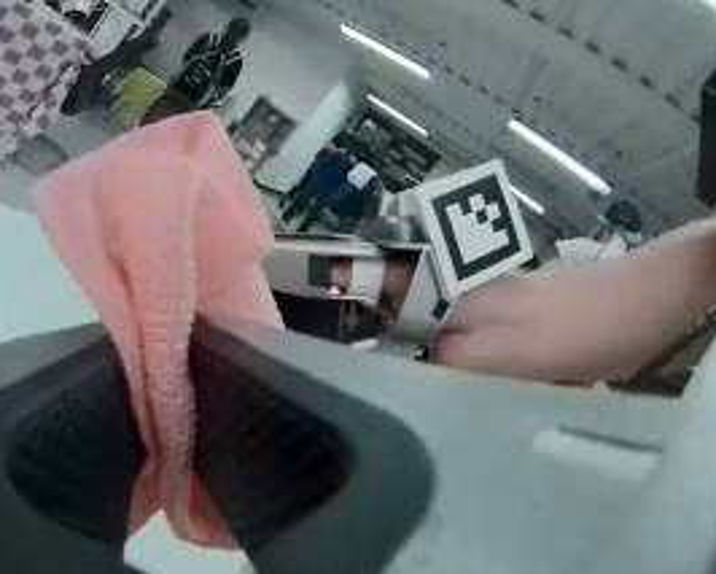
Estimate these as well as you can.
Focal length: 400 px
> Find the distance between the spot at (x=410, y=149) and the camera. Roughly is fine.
Its depth is about 498 centimeters.
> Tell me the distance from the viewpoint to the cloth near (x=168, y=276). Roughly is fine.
It's about 9 centimeters away.
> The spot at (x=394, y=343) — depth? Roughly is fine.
30 centimeters.
